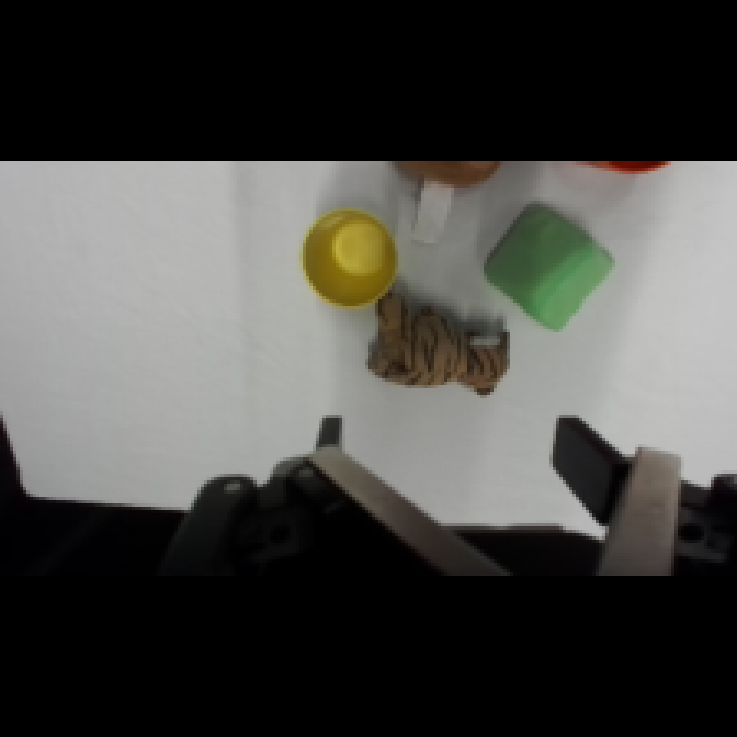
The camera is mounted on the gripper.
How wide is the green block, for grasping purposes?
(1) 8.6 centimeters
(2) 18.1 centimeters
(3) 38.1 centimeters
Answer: (1) 8.6 centimeters
